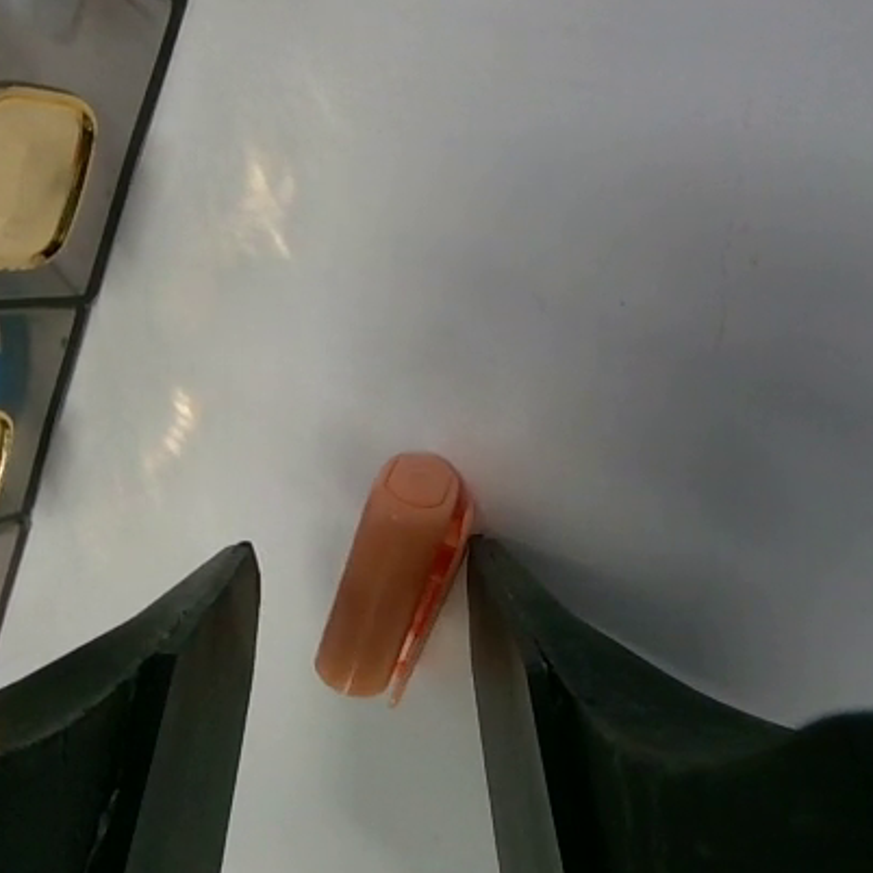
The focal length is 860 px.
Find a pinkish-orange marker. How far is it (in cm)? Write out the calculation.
Pixel: (415, 524)
Opposite edges: (356, 695), (440, 457)
Apparent span = sqrt((440 - 356)^2 + (695 - 457)^2) = 252 px
Real span ≈ 4.4 cm
Depth = focal length * real span / apparent span = 860 * 4.4 / 252 = 15.0 cm
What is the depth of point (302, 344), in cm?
16.9
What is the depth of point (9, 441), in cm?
20.9
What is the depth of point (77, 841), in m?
0.063
